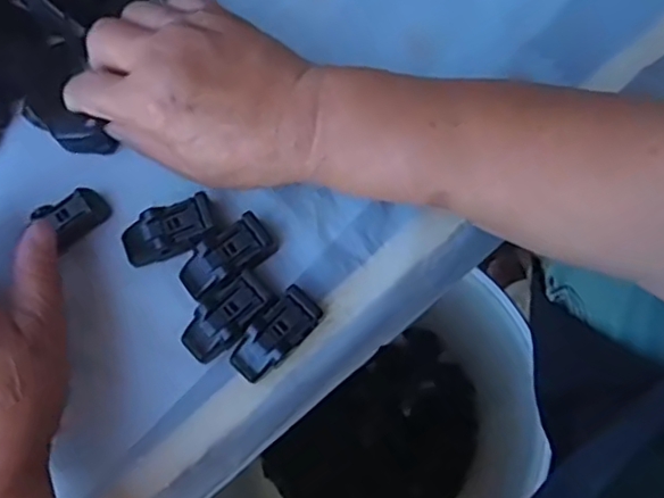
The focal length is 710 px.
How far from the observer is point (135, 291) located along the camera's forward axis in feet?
1.194

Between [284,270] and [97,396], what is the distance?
0.111 metres

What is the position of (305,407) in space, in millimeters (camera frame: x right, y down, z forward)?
(-13, 80, 357)

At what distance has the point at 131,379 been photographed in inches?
13.94

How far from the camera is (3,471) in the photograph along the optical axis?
11.26 inches

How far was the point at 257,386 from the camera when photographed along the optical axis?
0.350 meters

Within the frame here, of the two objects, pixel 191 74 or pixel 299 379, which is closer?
pixel 191 74

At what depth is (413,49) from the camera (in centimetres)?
38.5

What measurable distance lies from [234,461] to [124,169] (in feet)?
0.537

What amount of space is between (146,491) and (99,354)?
0.071 metres

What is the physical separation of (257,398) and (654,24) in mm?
297

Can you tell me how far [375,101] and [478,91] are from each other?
49mm

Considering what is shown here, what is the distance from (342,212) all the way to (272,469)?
499mm

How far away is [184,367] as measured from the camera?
352 mm

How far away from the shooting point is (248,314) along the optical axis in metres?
0.347

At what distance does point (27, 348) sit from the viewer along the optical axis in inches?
12.04

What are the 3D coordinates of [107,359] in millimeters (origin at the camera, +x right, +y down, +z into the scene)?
(-112, 55, 358)

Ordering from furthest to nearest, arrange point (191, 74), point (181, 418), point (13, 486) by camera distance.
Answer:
1. point (181, 418)
2. point (191, 74)
3. point (13, 486)

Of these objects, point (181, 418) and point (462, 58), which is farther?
point (462, 58)

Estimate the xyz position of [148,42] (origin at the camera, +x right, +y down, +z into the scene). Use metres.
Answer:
(-0.083, -0.093, 0.323)

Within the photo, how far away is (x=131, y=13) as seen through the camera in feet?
1.138

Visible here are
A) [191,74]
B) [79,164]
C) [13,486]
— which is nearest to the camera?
[13,486]
